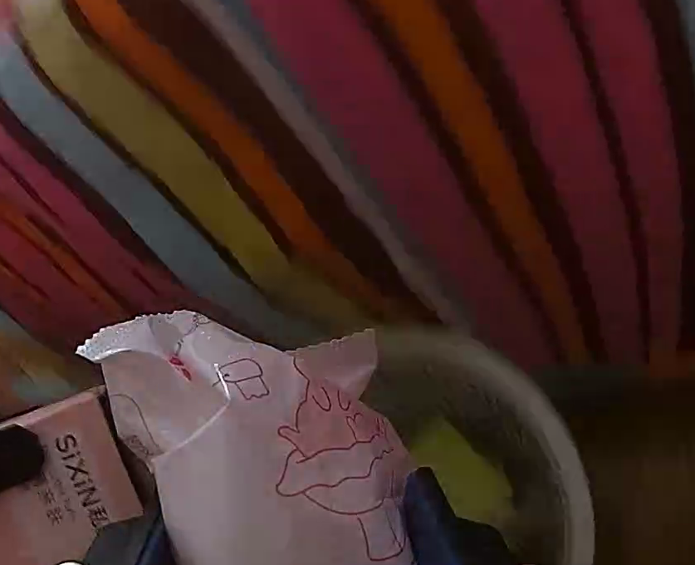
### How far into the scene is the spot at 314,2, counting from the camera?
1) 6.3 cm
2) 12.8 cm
2

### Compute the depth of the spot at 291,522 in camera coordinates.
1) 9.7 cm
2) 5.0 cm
1

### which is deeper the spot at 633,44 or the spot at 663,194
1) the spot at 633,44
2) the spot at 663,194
2

